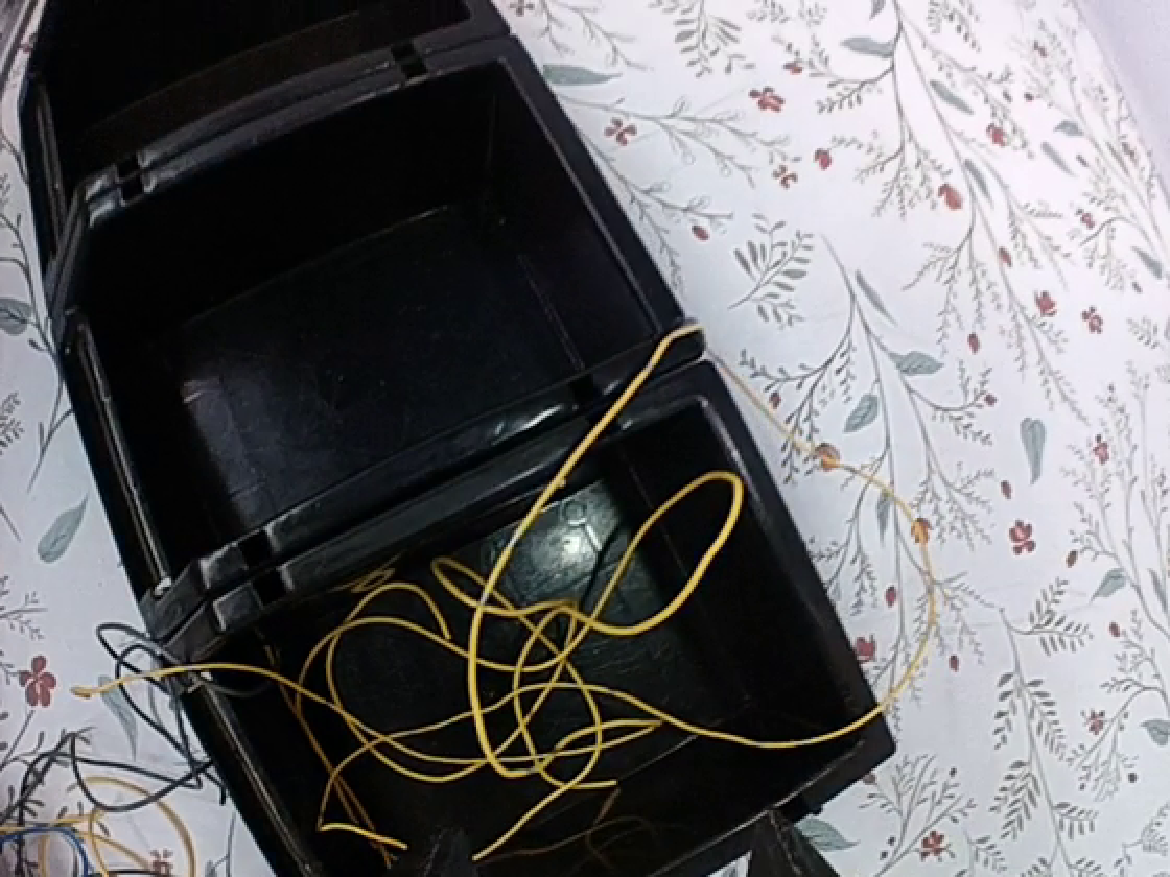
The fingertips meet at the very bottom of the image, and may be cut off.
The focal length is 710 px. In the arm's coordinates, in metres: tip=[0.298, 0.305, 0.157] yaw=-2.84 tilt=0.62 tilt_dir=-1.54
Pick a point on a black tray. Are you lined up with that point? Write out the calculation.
Black tray: at (730, 679)
Spot straight below the gripper: (523, 719)
Gap right in the image ~ 0.073 m
Gap up in the image ~ 0.011 m
Image right, in the arm's axes = (cos(yaw), sin(yaw)) = (cos(-2.84), sin(-2.84)) = (-0.955, -0.297)
Image up, in the arm's axes = (-sin(yaw), cos(yaw)) = (0.297, -0.955)
Move = gap right * image right + gap up * image up = 0.073 * (-0.955, -0.297) + 0.011 * (0.297, -0.955) = (-0.066, -0.032) m
Target = tip + move = (0.298, 0.305) + (-0.066, -0.032) = (0.232, 0.273) m
Length of the move = sqrt((-0.066)**2 + (-0.032)**2) = 0.073 m
Lined up (within 0.02 m)? 0.073 >= 0.02, so no
